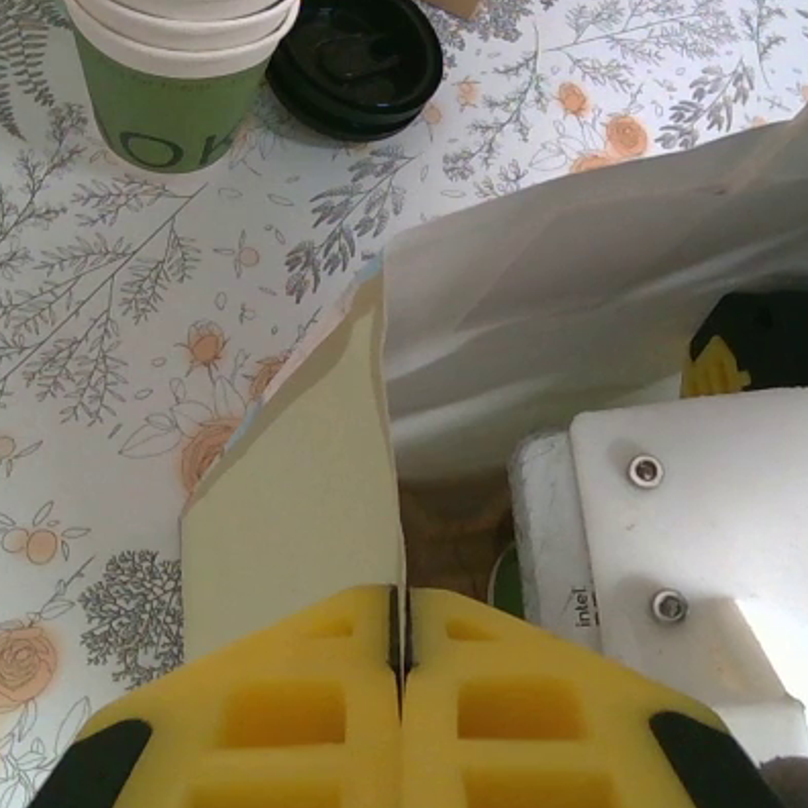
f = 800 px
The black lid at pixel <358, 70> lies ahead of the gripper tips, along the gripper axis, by 13.8 inches.
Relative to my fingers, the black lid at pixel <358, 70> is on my left.
